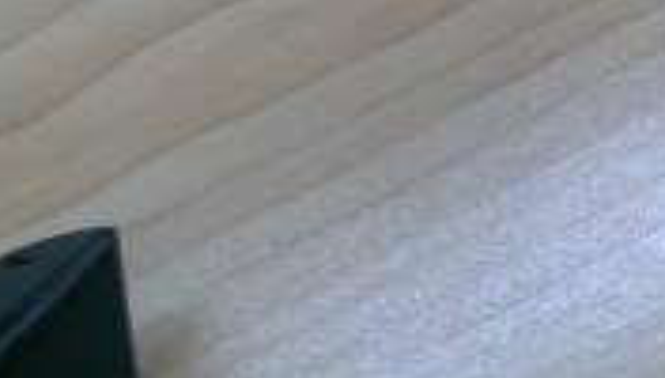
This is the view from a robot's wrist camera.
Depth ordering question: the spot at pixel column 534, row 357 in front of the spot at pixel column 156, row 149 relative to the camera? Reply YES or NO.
YES
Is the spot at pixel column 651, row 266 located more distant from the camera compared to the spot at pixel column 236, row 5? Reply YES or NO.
NO
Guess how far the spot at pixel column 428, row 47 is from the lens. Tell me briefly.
Roughly 12.0 centimeters from the viewpoint.
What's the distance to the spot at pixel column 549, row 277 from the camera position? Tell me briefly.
Depth: 10.1 centimeters.
